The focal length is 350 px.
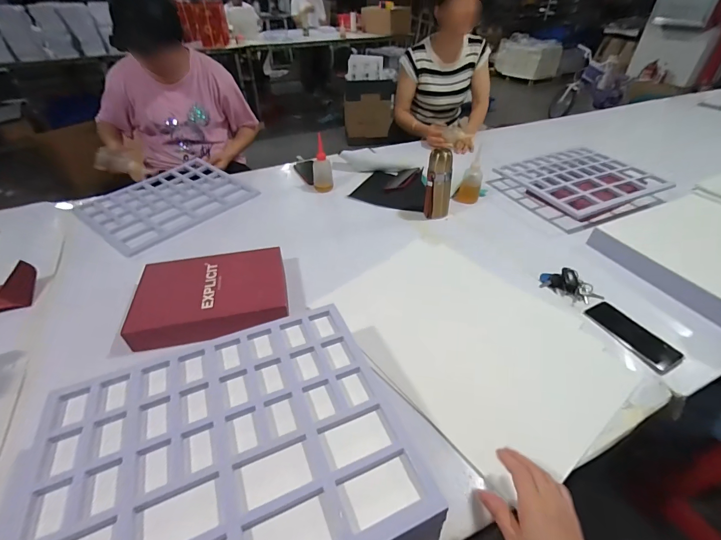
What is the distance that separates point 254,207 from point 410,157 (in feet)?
2.134

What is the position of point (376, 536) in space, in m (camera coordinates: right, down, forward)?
(0.017, 0.275, 0.356)

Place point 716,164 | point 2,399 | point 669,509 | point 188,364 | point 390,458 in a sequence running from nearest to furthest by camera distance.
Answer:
point 390,458, point 188,364, point 2,399, point 669,509, point 716,164

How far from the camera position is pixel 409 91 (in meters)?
1.654

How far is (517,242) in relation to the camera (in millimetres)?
945

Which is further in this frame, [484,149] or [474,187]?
[484,149]

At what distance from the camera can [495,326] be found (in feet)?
2.319

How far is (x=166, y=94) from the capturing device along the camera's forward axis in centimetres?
126.6

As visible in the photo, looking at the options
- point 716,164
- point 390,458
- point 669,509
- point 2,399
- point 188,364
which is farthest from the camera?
point 716,164

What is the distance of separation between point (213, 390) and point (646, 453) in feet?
4.154

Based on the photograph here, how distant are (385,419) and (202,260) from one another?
0.581 m

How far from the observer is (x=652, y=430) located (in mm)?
1038

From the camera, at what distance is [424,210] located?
1.040 m

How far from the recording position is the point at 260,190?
3.908 feet

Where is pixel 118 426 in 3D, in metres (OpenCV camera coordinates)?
(-0.322, 0.208, 0.460)

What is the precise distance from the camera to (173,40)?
1.161m

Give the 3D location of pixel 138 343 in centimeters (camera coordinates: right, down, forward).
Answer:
(-43.1, 14.3, 67.0)

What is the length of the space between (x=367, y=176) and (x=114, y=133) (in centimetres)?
103.2

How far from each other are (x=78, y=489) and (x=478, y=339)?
2.113ft

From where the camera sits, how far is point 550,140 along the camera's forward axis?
1.968 m

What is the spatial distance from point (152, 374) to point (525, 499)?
0.520 meters

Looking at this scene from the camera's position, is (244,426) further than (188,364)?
No

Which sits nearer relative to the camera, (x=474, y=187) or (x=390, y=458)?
(x=390, y=458)
